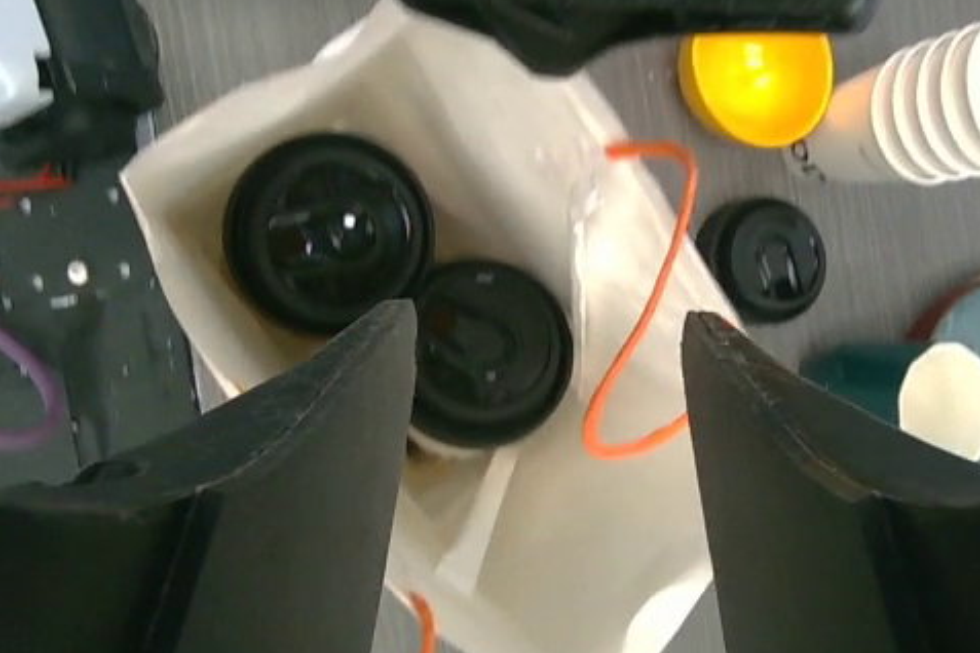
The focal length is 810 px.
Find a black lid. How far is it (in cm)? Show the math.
Location: (496, 343)
Opposite edges: (490, 445), (497, 263)
Apparent span = √((497 - 490)² + (445 - 263)²) = 182 px
Actual span ≈ 8.1 cm
Depth = focal length × actual span / apparent span = 810 × 8.1 / 182 = 36.0 cm
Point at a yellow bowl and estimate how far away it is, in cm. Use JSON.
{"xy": [759, 87], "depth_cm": 56.7}
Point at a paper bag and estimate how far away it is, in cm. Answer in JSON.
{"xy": [559, 563], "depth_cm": 31.0}
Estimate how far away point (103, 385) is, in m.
0.42
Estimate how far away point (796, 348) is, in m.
0.59
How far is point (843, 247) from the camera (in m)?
0.62
